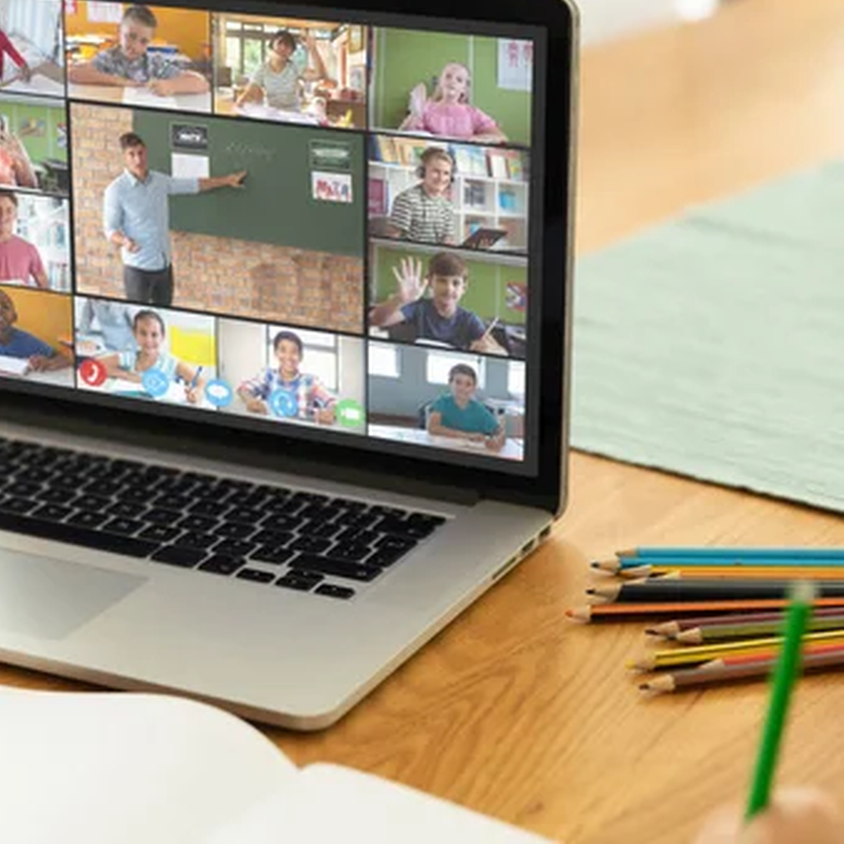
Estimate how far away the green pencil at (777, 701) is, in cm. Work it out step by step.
Edge pixels: (807, 582), (753, 818)
Actual span across the line of sight ~ 7.7 cm
Apparent span = sqrt((807 - 753)**2 + (818 - 582)**2) = 242 px
Focal length ~ 3460 px
Depth = focal length * actual span / apparent span = 3460 * 7.7 / 242 = 110.1 cm
